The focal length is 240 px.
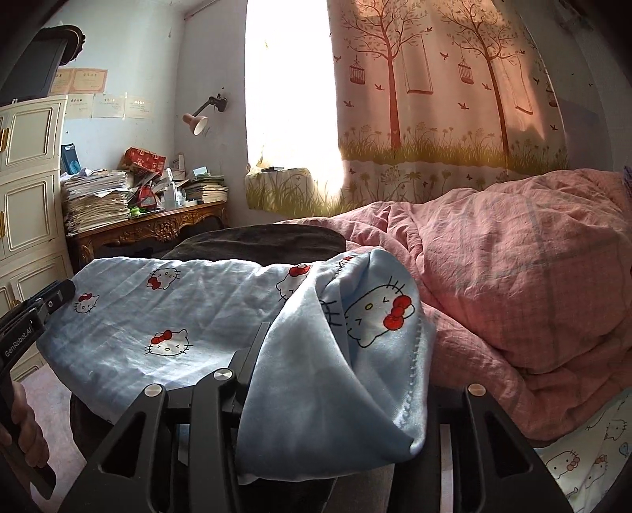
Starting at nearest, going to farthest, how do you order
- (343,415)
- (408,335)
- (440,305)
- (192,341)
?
(343,415) < (408,335) < (192,341) < (440,305)

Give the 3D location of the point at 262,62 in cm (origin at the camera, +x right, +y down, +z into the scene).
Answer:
(-30.9, -116.7, 99.7)

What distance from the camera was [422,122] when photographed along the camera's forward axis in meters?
0.835

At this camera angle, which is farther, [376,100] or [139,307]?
[376,100]

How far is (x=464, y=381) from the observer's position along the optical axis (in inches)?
7.13

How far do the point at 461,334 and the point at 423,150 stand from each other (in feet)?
3.043

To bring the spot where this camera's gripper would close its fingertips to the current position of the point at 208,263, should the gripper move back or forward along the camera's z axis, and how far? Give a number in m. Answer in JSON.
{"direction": "forward", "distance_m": 0.052}

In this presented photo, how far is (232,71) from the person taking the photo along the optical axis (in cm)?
106.5

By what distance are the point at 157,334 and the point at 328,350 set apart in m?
0.116

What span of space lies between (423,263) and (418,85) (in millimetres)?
969

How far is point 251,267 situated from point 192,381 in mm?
94

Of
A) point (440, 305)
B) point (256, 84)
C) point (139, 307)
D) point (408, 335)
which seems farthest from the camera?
point (256, 84)

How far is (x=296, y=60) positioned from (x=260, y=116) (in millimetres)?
384

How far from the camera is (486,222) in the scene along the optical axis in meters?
0.240

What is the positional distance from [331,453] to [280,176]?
1.253 meters

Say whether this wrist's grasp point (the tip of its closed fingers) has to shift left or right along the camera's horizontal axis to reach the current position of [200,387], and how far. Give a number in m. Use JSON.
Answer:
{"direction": "left", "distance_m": 0.041}

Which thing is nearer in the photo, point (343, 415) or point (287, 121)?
point (343, 415)

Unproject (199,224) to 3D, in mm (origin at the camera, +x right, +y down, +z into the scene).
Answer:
(-654, -234, 1235)

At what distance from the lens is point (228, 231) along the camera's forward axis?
0.271 m

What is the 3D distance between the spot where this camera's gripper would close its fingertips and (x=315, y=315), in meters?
0.045

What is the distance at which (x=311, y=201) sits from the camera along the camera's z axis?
45.40 inches

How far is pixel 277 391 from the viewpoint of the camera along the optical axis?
7.0 centimetres

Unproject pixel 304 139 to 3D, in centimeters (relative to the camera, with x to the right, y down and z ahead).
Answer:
(-5.8, -63.2, 109.0)

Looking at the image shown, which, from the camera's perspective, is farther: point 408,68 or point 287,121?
point 287,121

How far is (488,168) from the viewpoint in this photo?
792 mm

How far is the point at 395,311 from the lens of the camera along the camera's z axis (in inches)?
3.94

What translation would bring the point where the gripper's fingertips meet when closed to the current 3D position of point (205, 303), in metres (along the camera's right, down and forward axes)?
(-0.074, -0.012, 0.017)
